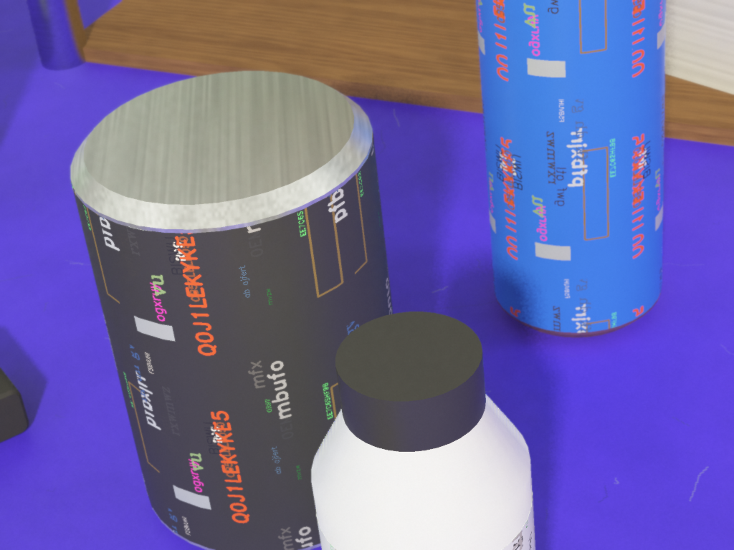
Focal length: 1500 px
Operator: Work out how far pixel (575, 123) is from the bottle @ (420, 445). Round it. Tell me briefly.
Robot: 0.15 m or so.
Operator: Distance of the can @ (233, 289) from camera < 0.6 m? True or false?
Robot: True.
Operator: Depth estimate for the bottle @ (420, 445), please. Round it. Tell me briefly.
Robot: Approximately 0.30 m.
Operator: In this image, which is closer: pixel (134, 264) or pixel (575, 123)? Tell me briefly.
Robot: pixel (134, 264)
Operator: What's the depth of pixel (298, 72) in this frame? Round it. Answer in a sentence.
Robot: Pixel (298, 72) sits about 0.62 m away.
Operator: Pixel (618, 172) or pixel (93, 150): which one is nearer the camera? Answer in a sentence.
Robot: Pixel (93, 150) sits closer.
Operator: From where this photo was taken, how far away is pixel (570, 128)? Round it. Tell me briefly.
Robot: 0.42 m or so.
